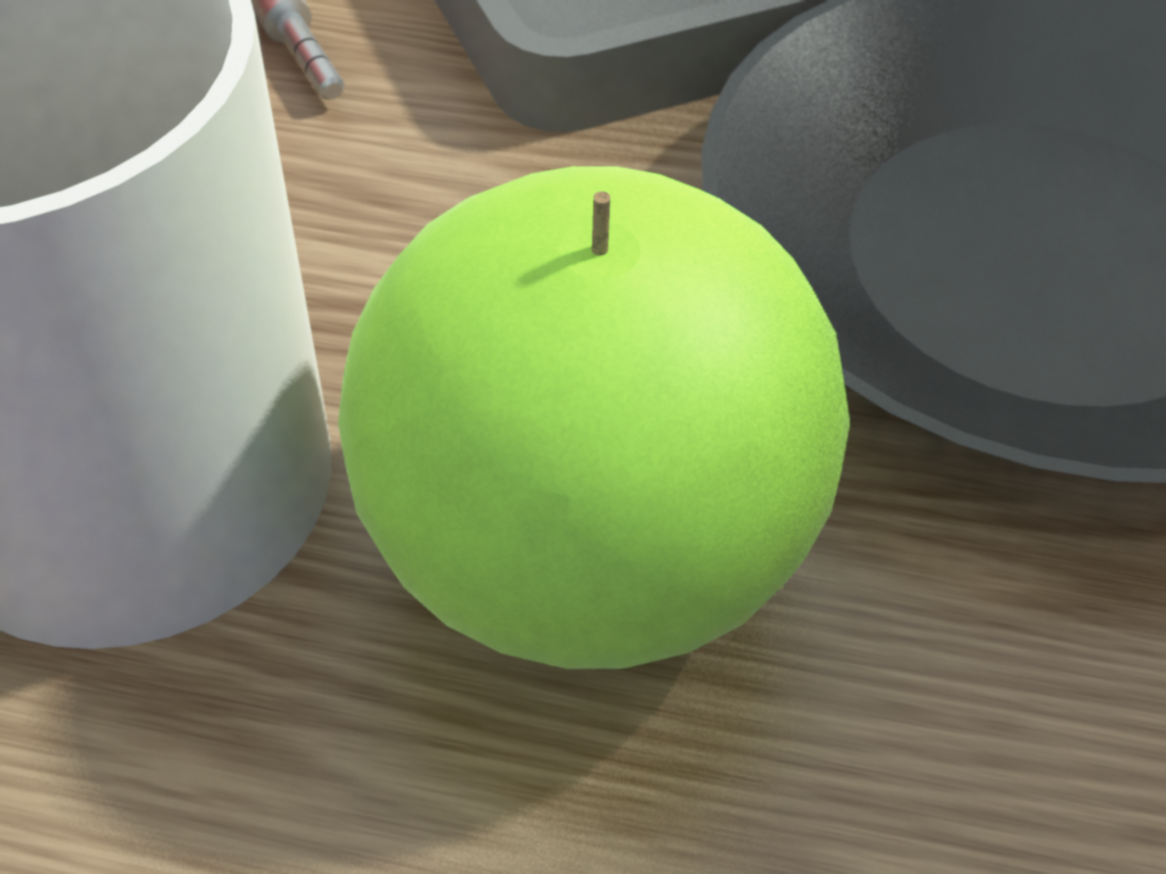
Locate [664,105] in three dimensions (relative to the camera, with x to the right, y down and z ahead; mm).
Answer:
(19, -79, 356)

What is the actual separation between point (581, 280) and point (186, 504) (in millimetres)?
77

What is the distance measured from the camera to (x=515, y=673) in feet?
0.853

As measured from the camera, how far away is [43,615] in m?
0.254

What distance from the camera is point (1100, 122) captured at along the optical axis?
1.142ft

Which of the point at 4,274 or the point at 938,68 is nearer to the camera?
the point at 4,274

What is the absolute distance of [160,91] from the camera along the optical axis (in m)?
0.256

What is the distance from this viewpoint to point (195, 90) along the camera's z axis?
0.251 meters

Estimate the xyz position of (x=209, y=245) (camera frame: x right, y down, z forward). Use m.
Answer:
(-0.053, -0.027, 0.211)

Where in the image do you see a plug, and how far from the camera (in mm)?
(300, 41), 356 mm

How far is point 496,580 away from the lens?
0.217 metres

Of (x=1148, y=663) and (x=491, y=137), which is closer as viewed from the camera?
(x=1148, y=663)

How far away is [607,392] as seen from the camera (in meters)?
0.207

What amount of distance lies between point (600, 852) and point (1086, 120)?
0.693 feet

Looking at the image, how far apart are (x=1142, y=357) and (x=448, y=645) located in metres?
0.153

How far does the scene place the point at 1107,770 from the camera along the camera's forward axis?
25.1cm

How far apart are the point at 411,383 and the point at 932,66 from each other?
0.188m

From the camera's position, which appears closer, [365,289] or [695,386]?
[695,386]
